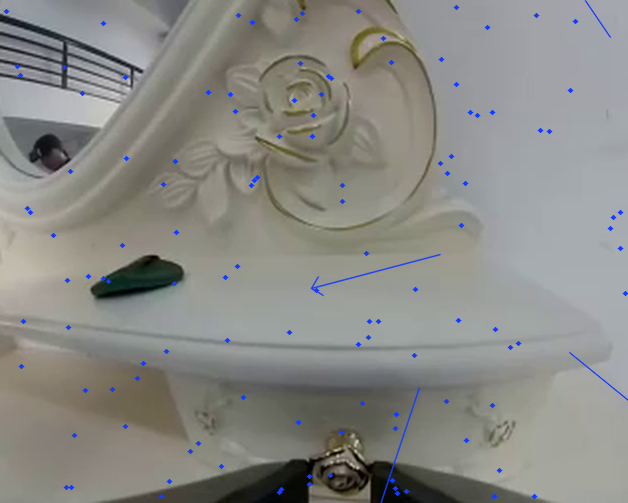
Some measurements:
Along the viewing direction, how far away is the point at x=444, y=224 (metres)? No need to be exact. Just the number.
0.19

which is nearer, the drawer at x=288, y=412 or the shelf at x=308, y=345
shelf

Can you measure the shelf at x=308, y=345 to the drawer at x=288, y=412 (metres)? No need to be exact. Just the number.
0.05

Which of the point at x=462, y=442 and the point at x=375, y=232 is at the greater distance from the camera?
point at x=375, y=232

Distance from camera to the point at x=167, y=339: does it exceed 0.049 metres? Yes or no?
yes

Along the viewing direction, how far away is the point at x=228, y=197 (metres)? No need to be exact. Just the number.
0.22

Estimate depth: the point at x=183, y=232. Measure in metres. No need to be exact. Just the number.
0.24

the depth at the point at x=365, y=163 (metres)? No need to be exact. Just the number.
0.19

